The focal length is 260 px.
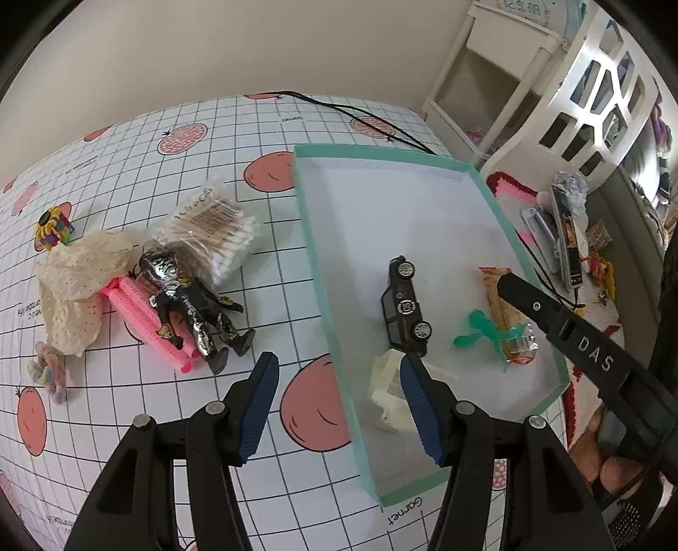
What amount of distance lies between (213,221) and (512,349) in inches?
10.13

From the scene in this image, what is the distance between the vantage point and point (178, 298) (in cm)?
13.8

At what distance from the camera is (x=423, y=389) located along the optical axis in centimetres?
8.8

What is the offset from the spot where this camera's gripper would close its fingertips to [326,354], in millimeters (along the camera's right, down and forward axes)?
(-7, 8, 46)

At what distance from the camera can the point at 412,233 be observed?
235 millimetres

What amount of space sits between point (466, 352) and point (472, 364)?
12mm

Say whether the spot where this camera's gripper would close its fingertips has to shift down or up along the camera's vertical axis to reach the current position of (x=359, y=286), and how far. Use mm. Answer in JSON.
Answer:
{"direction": "up", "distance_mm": 39}

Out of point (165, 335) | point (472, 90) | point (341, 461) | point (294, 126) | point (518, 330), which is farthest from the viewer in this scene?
point (472, 90)

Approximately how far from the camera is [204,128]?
251mm

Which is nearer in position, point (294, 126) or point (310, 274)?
point (310, 274)

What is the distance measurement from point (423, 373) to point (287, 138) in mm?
287

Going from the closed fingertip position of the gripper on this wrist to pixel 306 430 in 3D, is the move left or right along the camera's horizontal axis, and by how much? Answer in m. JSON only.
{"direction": "left", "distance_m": 0.020}

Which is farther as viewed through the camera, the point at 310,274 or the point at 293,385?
the point at 310,274

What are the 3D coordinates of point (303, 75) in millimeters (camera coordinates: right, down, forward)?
(-61, -396, 350)

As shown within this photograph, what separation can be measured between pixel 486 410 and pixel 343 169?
268 mm

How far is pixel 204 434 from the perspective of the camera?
0.06 metres

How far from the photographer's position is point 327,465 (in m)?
0.14

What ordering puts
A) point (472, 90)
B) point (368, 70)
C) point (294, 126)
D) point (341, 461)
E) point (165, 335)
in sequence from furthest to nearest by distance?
point (472, 90) → point (368, 70) → point (294, 126) → point (341, 461) → point (165, 335)

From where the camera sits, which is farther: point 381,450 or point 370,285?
point 370,285

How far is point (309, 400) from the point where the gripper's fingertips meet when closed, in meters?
0.05

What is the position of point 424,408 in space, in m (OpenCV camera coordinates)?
(0.032, 0.042, 0.083)

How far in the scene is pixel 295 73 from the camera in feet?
1.12

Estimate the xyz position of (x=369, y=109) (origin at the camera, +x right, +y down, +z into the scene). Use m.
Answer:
(0.051, -0.289, 0.338)

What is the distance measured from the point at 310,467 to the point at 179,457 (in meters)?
0.11

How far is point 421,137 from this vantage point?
33.5 cm

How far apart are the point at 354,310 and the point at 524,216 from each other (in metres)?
0.34

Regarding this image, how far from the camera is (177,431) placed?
6.6 centimetres
